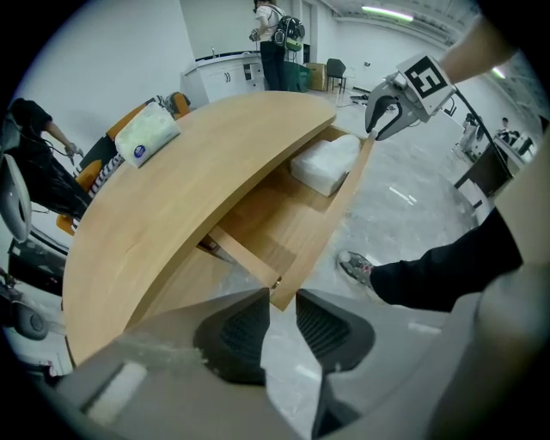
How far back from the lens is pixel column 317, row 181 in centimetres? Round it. 21 cm
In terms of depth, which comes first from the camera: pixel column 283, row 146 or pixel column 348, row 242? pixel column 283, row 146
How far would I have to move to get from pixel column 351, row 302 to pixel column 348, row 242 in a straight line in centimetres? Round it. 53 cm
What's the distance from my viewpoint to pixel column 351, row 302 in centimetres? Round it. 7 cm
